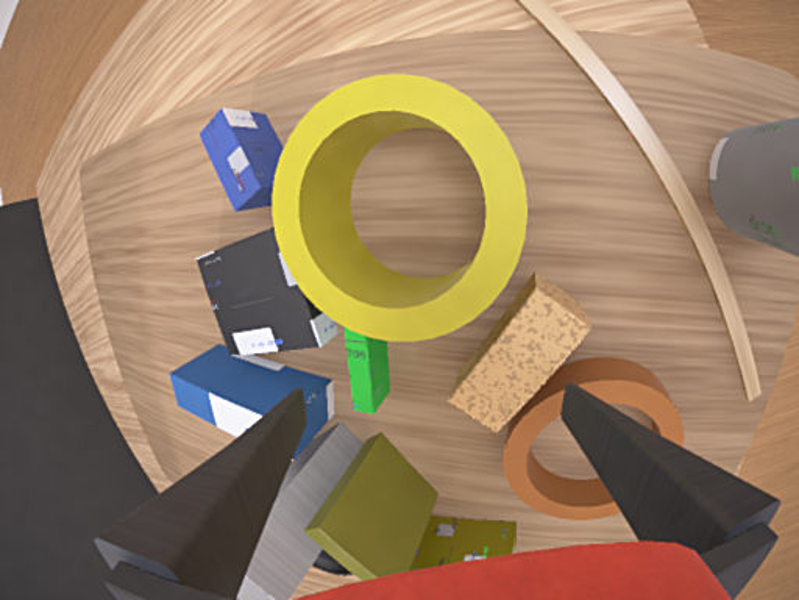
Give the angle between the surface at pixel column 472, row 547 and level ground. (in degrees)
90
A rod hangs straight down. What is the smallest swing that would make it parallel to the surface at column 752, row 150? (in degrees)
0
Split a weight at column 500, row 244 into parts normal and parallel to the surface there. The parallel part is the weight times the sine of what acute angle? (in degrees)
0
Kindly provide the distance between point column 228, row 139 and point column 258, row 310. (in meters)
0.10
